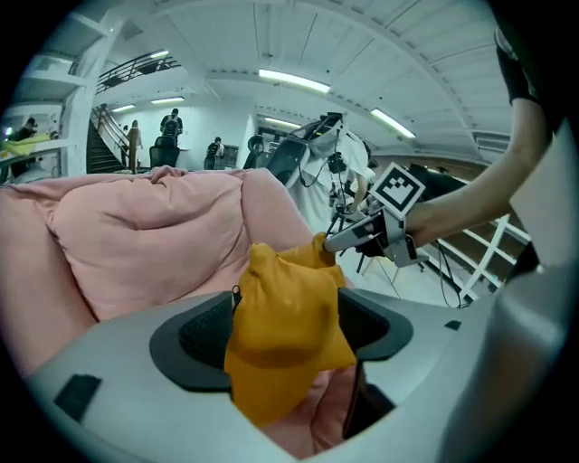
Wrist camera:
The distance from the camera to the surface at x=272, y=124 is 3.77 m.
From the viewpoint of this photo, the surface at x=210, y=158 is 2.41 m away.
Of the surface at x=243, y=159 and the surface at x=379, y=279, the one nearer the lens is the surface at x=379, y=279.
